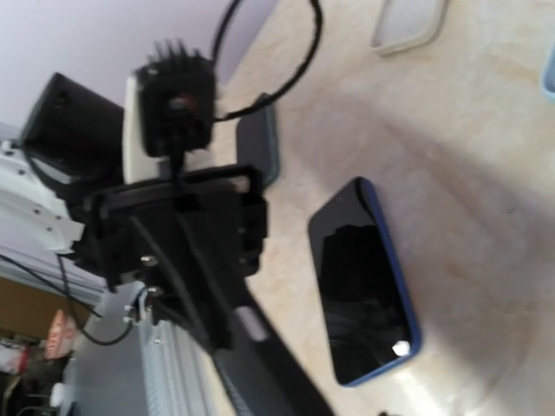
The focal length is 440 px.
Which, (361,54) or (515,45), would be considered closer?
(515,45)

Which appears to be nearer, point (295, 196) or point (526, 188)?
point (526, 188)

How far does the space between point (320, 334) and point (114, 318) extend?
0.54 metres

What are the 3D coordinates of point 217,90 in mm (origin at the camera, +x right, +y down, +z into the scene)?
(-25, -53, 193)

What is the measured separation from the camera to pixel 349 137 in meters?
0.38

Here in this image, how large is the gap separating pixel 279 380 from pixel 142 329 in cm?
54.9

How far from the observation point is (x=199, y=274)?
195 millimetres

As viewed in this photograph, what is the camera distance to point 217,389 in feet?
1.33

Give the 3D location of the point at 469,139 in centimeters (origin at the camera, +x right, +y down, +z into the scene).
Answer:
(12.9, -4.5, 27.3)

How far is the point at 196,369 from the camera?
45.0cm

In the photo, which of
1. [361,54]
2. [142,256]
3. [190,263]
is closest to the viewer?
[190,263]

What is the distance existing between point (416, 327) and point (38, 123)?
0.851 feet

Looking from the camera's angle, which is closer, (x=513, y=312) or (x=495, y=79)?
(x=513, y=312)

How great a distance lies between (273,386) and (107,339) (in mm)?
714

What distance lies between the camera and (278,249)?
409 mm

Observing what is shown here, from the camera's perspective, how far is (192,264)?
19.7cm

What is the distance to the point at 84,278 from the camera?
85.8 cm

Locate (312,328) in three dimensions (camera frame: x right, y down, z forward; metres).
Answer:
(0.030, 0.092, 0.330)

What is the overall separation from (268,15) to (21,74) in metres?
0.41

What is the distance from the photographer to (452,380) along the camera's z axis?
223 mm

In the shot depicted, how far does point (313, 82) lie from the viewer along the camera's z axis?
18.64 inches

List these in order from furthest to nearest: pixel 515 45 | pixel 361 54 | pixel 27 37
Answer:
pixel 27 37 > pixel 361 54 > pixel 515 45

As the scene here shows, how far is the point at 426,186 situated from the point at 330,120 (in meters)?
0.15
